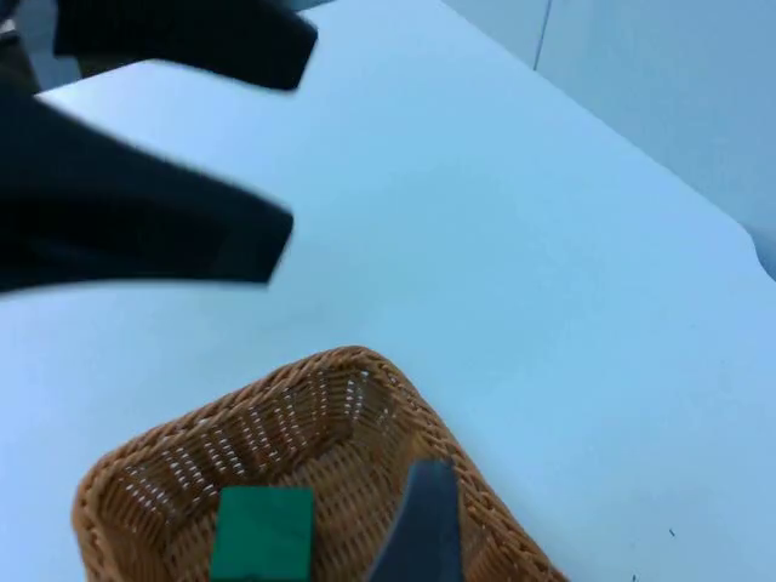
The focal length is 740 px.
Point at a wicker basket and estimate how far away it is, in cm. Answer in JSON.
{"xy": [337, 424], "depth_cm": 46.5}
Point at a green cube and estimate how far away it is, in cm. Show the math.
Position in the image: (264, 526)
Edge pixels: (216, 534), (312, 534)
Span in pixels = 312 - 216 = 96 px
True span ~ 4.8 cm
Distance = focal length * true span / span in pixels = 740 * 4.8 / 96 = 37.0 cm
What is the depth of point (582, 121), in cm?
70.8
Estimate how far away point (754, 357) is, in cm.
54.3
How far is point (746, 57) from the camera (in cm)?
55.9
